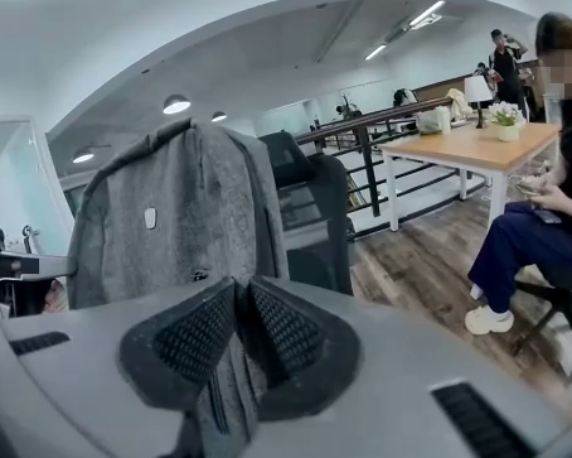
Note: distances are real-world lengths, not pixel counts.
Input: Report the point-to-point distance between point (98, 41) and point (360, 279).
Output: 123.0 inches.
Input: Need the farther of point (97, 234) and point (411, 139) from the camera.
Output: Point (411, 139).
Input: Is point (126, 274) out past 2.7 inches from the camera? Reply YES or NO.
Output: YES.
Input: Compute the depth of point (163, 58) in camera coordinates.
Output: 40.4 inches.
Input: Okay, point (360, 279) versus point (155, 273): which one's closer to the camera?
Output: Point (155, 273).
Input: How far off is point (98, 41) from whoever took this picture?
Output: 26.7 inches.
